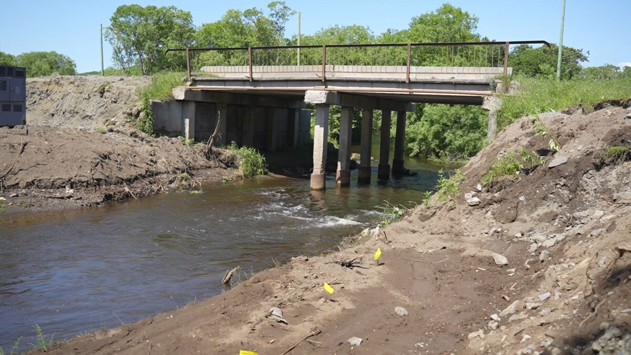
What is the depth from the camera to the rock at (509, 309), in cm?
573.0
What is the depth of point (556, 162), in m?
9.062
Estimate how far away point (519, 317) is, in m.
5.465
